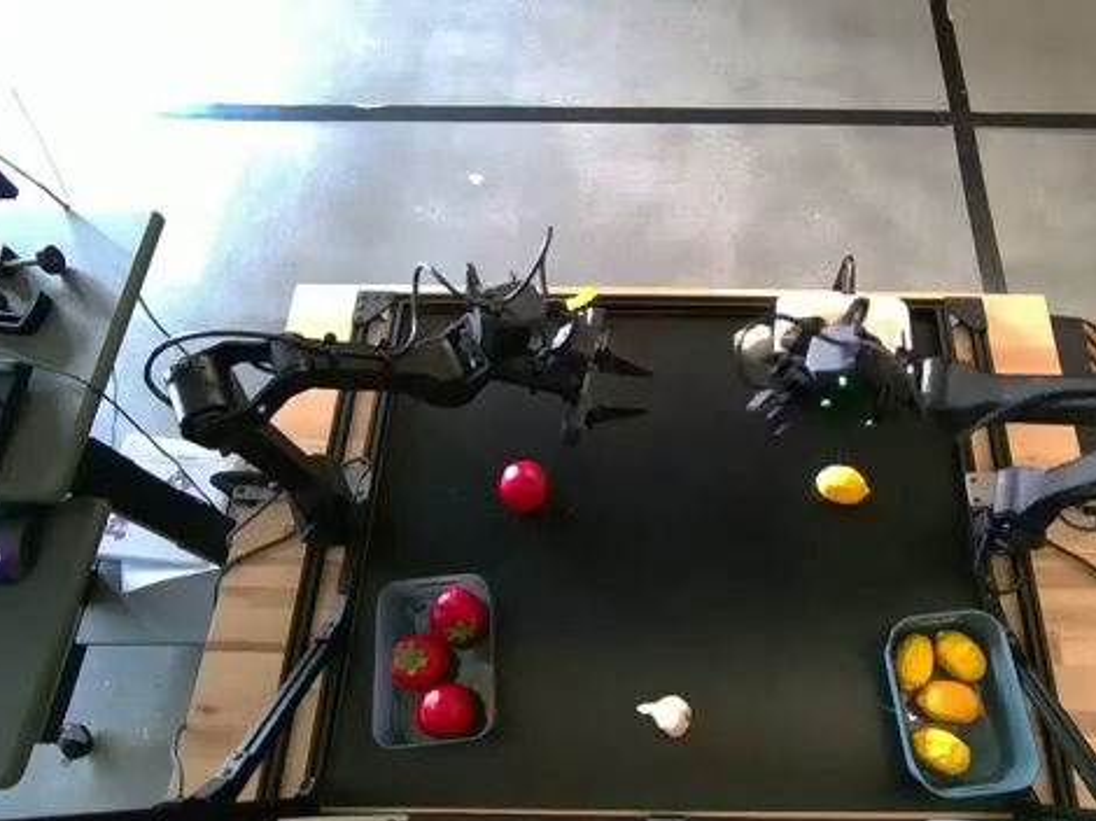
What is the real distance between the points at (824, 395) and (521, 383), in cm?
35.7
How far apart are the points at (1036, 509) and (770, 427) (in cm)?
33.9
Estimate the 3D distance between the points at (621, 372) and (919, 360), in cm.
36.2
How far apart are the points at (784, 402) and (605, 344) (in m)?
0.232
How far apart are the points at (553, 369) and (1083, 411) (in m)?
0.551
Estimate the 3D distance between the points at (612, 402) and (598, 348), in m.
0.076
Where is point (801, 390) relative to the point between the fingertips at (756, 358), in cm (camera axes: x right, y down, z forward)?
4.1, 4.5, -8.3
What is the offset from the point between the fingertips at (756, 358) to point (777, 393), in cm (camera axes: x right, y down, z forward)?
1.0, 4.9, -10.2
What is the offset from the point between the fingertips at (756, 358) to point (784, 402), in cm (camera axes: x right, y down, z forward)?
1.9, 5.9, -9.7
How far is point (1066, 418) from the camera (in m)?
0.712
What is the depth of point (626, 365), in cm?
93.5
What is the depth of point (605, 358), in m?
0.934
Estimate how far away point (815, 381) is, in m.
0.841
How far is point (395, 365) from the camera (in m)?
0.794
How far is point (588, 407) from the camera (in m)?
0.880
